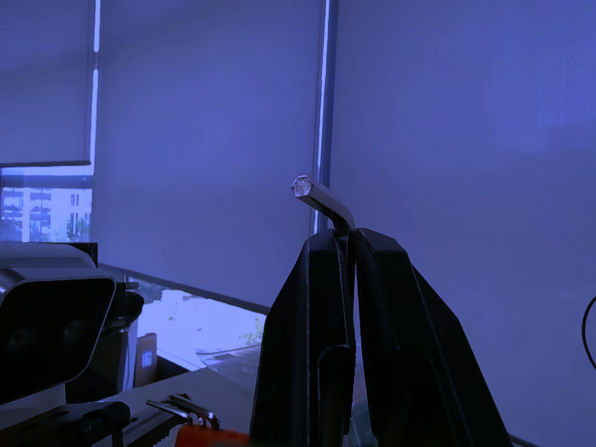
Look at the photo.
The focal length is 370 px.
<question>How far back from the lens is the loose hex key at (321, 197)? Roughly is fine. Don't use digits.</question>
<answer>nine centimetres</answer>
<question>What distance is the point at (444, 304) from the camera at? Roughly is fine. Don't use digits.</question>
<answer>seven centimetres</answer>
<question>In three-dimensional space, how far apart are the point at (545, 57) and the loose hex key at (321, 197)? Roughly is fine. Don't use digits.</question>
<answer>sixty-eight centimetres</answer>
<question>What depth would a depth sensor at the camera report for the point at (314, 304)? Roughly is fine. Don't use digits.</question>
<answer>seven centimetres</answer>
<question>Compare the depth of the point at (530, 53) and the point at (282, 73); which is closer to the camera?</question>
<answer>the point at (530, 53)</answer>
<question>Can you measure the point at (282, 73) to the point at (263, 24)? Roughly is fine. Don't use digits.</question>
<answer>fifteen centimetres</answer>
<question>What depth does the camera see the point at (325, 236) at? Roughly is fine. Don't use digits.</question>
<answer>nine centimetres</answer>
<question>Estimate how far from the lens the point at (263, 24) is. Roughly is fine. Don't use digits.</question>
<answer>ninety-one centimetres</answer>
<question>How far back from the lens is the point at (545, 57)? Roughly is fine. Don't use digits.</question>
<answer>fifty-seven centimetres</answer>
